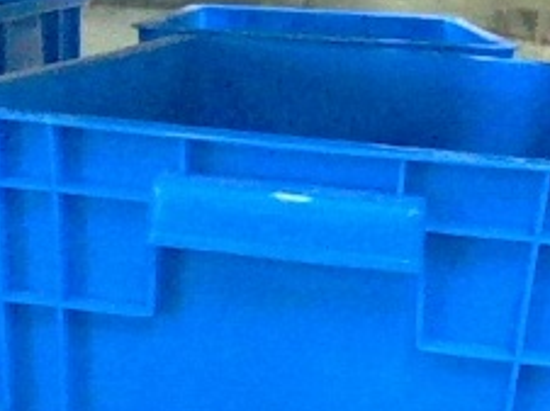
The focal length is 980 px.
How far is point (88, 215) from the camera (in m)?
0.390
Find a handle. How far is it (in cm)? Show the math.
Pixel: (222, 215)
Endpoints: (151, 208), (422, 237)
Size in pixels = √((422 - 151)² + (237 - 208)²) = 273 px
Real size ≈ 10.2 cm
Depth = focal length × real size / size in pixels = 980 × 10.2 / 273 = 36.6 cm
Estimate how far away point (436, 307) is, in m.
0.384
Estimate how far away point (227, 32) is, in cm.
77.9
